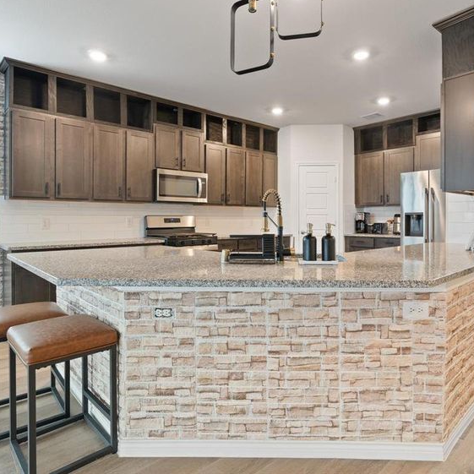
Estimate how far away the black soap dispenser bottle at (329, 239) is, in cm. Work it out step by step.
Opposite edges: (328, 222), (328, 261)
Physical span: about 21.5 cm
Apparent span = 261 - 222 = 39 px
Focal length: about 370 px
Distance from the camera = focal length * physical span / apparent span = 370 * 21.5 / 39 = 204.0 cm
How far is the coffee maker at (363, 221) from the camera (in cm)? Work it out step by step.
Opposite edges: (362, 211), (362, 233)
Physical span: about 37.0 cm
Apparent span = 233 - 211 = 22 px
Distance from the camera = focal length * physical span / apparent span = 370 * 37.0 / 22 = 622.3 cm
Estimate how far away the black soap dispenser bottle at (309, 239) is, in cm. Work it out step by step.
Opposite edges: (309, 222), (309, 261)
Physical span: about 21.3 cm
Apparent span = 261 - 222 = 39 px
Distance from the camera = focal length * physical span / apparent span = 370 * 21.3 / 39 = 202.1 cm
